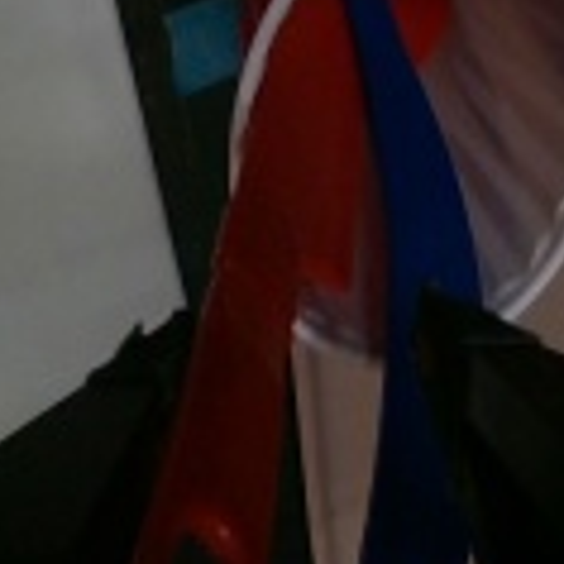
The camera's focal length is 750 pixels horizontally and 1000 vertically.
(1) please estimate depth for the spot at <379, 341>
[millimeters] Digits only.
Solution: 208
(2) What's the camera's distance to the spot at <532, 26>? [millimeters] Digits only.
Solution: 207
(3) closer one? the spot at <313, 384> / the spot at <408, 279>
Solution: spot at <408, 279>
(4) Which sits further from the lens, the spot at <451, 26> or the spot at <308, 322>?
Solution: spot at <451, 26>
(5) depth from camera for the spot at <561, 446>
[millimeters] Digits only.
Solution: 88
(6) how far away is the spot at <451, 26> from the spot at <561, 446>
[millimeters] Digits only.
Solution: 182
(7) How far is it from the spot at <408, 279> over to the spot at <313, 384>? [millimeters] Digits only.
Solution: 147
